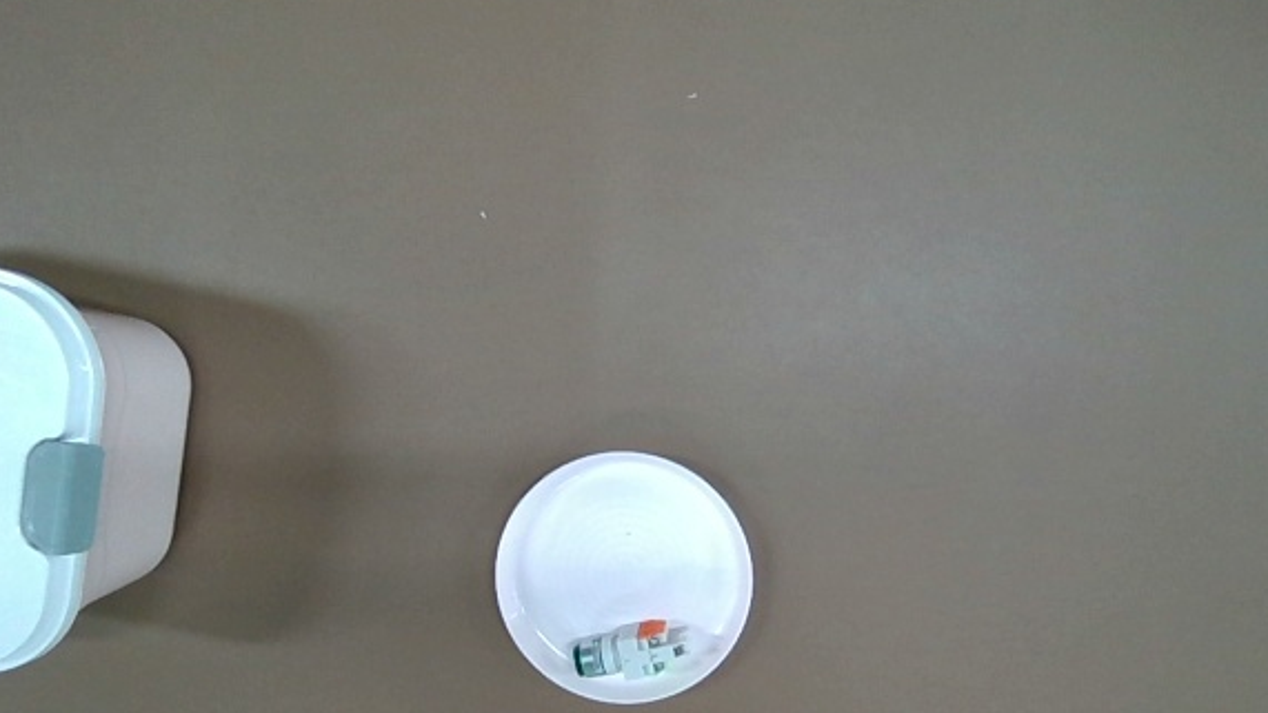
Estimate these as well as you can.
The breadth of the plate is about 18.3cm.
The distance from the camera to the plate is 62.2cm.
